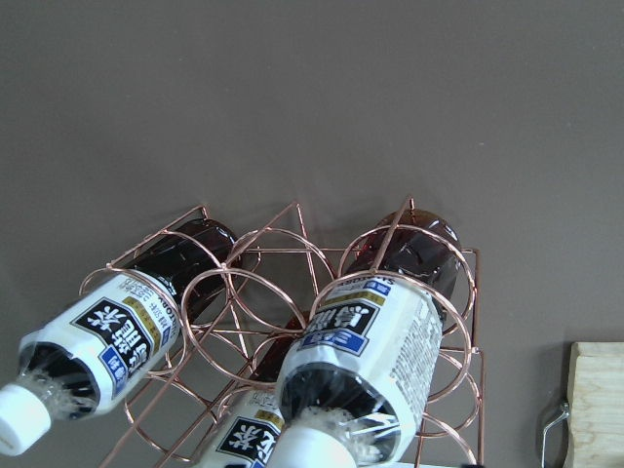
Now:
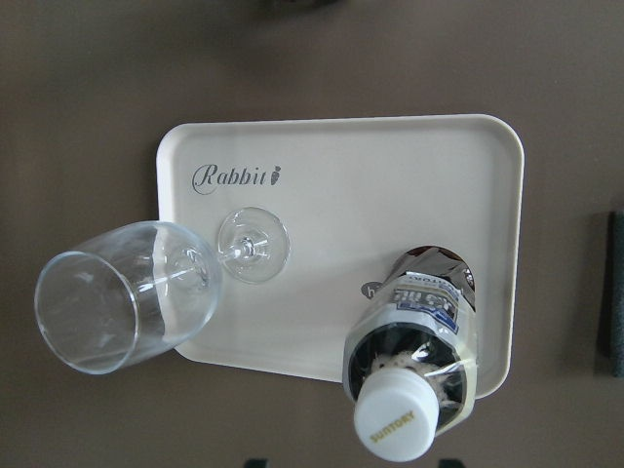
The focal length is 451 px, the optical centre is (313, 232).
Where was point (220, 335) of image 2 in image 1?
out of view
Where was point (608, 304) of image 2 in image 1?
out of view
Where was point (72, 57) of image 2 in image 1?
out of view
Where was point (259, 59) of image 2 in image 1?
out of view
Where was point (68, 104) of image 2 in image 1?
out of view
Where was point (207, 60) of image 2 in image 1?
out of view
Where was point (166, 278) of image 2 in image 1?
out of view
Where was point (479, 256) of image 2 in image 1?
out of view
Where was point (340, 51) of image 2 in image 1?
out of view
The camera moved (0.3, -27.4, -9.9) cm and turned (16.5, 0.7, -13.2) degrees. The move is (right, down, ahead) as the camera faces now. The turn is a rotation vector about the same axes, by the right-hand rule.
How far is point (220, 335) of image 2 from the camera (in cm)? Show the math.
Match in image 1: out of view, so can't triangulate
Depth by eye: about 42.9 cm
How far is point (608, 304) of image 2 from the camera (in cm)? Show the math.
Match in image 1: out of view, so can't triangulate
Depth by eye: about 32.8 cm
